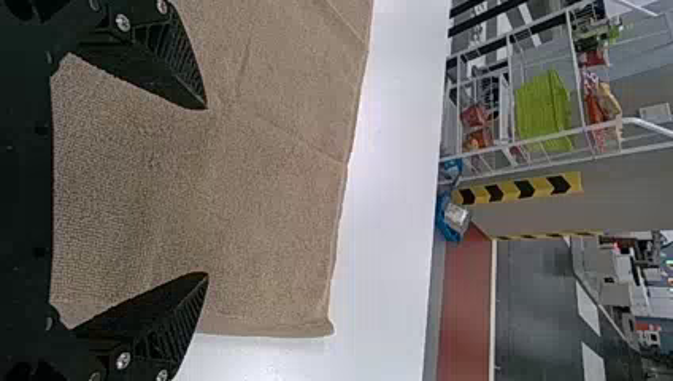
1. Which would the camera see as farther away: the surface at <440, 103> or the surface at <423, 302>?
the surface at <440, 103>
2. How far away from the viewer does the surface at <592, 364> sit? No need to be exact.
about 5405 millimeters
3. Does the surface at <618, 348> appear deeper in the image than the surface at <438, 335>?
yes
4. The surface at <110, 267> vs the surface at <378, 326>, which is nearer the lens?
the surface at <110, 267>
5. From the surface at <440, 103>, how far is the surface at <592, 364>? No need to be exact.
about 6752 millimeters
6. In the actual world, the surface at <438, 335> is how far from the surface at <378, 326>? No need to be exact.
about 1899 millimeters
